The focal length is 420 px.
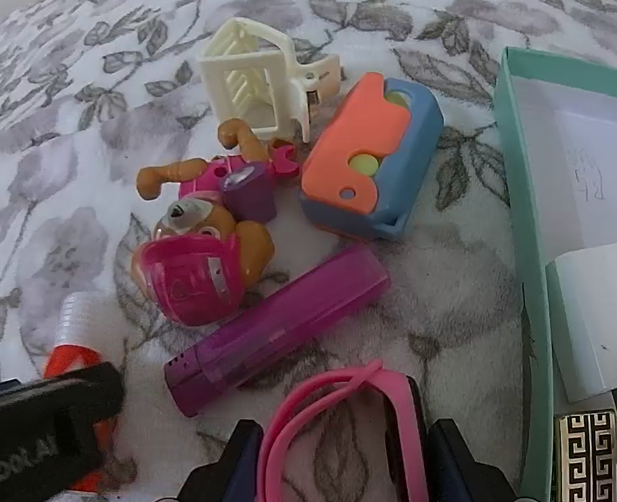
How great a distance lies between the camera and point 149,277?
0.121m

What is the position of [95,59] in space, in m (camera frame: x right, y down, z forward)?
(-0.164, -0.153, 0.268)

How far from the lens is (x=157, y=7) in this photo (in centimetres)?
29.2

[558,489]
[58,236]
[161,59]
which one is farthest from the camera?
[161,59]

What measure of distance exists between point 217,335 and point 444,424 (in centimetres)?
7.6

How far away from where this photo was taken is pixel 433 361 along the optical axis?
0.126 meters

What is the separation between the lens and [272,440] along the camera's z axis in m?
0.111

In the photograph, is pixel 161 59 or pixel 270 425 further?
pixel 161 59

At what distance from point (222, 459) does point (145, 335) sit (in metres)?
0.072

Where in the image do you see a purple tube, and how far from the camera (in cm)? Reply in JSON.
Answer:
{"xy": [272, 330], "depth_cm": 13.0}

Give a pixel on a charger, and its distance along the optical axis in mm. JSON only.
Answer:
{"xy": [612, 318], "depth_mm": 93}

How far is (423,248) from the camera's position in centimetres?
14.5

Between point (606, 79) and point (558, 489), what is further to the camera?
point (606, 79)

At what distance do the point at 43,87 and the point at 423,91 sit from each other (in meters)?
0.295

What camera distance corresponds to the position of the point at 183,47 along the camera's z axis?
0.241m

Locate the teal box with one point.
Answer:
(512, 181)

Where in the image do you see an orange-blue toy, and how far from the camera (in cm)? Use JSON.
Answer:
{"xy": [368, 169], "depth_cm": 14.4}

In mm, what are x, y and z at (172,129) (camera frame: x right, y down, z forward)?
(-69, -63, 198)

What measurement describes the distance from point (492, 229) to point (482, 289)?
0.083ft

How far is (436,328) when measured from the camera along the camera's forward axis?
5.14 inches

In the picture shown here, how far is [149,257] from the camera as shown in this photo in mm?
119

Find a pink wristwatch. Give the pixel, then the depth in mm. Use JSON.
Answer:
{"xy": [335, 472], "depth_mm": 114}
